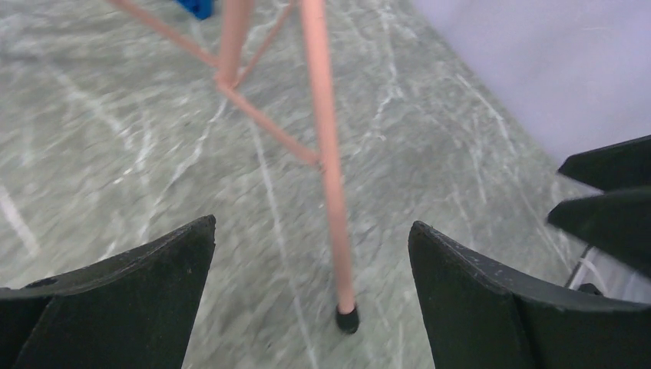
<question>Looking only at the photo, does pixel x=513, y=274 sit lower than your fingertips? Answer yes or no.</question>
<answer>Yes.</answer>
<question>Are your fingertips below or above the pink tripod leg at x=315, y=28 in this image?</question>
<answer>Below.</answer>
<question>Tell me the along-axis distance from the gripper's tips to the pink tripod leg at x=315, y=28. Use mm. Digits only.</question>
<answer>93</answer>
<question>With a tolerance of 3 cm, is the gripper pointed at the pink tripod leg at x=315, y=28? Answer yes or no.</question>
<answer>No.</answer>
